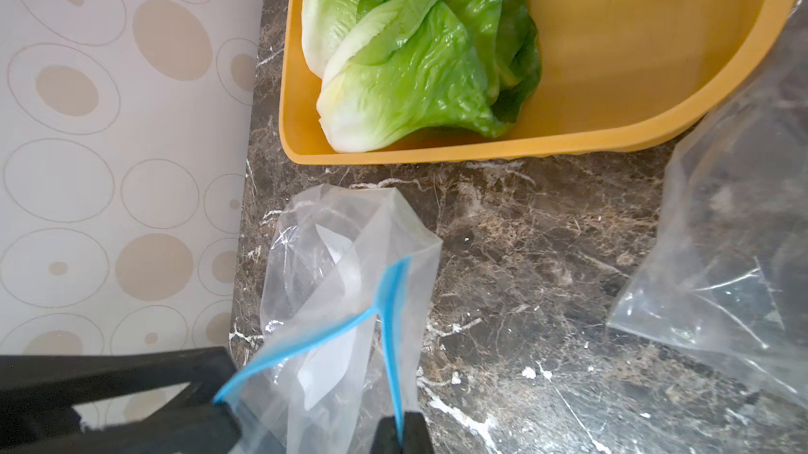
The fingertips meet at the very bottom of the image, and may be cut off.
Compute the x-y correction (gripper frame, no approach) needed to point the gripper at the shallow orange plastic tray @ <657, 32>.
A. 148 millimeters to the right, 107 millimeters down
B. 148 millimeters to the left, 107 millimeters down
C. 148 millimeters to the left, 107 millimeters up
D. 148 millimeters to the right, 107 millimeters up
D

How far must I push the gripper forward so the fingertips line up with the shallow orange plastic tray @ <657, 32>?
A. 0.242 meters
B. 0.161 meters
B

